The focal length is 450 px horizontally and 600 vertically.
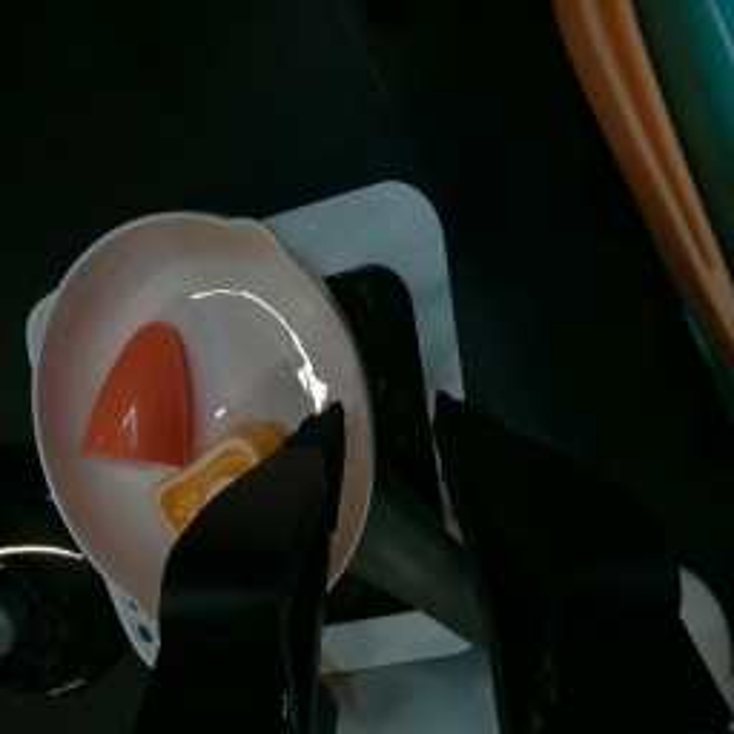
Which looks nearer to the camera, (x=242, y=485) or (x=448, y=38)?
(x=242, y=485)

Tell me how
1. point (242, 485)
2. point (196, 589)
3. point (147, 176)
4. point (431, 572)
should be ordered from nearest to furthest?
point (196, 589), point (242, 485), point (431, 572), point (147, 176)

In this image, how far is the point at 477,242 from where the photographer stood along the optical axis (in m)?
0.188

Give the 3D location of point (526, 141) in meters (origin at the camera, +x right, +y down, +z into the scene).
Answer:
(0.063, -0.067, 0.179)

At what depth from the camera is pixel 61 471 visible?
0.159 metres

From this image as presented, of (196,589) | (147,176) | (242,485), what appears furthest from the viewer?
(147,176)

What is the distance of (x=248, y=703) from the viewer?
0.213 feet

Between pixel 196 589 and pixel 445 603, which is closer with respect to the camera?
pixel 196 589

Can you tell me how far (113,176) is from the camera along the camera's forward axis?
0.193 meters

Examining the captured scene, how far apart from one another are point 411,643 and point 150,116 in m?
0.203

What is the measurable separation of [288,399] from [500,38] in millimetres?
132

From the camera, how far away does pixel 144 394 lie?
0.525 ft

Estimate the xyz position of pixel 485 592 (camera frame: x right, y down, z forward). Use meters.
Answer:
(0.028, 0.041, 0.108)

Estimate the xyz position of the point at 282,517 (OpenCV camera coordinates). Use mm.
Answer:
(-16, 21, 83)

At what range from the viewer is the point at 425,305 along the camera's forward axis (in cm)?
16.3

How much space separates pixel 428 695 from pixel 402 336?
0.420ft

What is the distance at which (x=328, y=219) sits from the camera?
0.160 meters

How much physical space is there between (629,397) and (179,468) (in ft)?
0.620

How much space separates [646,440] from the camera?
0.202m

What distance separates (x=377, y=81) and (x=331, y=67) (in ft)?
0.062

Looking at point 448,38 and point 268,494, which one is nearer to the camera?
point 268,494

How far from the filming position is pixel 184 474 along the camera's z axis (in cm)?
16.3

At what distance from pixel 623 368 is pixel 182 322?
18.2 cm
